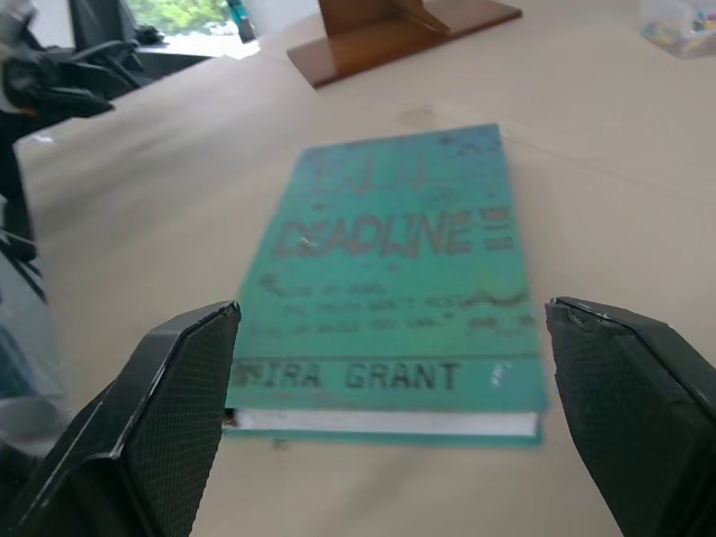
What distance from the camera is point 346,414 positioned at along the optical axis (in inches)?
7.92

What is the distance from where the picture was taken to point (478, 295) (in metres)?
0.226

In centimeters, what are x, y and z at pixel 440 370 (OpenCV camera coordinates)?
(4.1, 4.6, 20.1)

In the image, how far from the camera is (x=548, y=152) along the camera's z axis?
34.6cm

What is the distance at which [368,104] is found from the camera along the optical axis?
1.574 ft

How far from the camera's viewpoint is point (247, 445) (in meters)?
0.228

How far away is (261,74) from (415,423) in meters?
0.583

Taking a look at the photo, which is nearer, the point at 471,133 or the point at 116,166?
the point at 471,133

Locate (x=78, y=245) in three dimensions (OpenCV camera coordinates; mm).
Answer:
(-258, -24, 414)

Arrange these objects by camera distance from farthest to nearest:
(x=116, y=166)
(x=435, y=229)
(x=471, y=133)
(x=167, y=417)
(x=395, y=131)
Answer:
(x=116, y=166)
(x=395, y=131)
(x=471, y=133)
(x=435, y=229)
(x=167, y=417)

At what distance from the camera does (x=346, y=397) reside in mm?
203

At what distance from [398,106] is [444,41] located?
0.530 ft

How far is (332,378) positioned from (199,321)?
13.7cm

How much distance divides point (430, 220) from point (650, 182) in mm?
158

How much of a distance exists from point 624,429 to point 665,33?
0.510 metres

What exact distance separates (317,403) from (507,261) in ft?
0.409

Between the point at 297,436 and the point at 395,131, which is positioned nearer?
the point at 297,436

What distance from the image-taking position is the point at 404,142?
0.346 metres

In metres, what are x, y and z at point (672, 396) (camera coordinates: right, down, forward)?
(0.045, 0.018, 0.061)

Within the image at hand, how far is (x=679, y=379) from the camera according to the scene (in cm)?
6.3

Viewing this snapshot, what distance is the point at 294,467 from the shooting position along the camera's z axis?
0.214m

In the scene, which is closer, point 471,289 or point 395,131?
point 471,289

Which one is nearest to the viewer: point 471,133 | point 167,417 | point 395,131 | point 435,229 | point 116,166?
point 167,417
